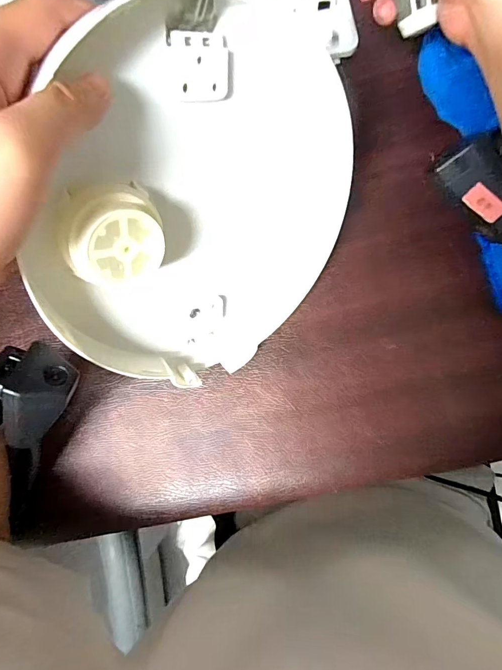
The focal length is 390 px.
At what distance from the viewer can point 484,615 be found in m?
0.225

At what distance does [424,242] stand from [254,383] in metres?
0.172

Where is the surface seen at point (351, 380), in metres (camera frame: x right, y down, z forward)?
(0.078, 0.036, 0.308)

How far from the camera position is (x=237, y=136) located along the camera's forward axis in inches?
9.02

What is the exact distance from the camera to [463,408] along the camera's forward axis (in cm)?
29.4

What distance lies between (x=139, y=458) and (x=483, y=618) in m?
0.249

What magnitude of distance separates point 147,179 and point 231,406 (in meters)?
0.179

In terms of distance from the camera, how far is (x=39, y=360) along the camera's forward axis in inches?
9.15

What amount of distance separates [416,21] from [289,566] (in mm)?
387

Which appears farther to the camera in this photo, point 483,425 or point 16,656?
point 483,425

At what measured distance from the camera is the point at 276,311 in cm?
30.1

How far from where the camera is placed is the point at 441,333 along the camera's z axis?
0.992 ft

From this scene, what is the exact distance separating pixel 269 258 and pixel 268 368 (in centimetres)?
8.7

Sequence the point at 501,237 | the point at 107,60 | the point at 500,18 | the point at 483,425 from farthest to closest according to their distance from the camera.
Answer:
the point at 483,425 → the point at 501,237 → the point at 500,18 → the point at 107,60

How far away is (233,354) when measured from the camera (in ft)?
0.999

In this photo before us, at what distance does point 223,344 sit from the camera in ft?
0.988

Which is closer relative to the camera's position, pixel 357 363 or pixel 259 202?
pixel 259 202

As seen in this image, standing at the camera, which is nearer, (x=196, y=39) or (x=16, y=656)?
(x=196, y=39)

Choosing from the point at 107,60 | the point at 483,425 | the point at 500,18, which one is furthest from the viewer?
the point at 483,425

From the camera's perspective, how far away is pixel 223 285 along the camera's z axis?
280 mm

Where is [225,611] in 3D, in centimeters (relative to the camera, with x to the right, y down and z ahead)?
(-1.8, 19.5, 27.2)

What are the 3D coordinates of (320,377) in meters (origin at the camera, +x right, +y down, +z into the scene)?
(0.054, 0.034, 0.310)

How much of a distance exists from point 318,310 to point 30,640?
0.285 metres
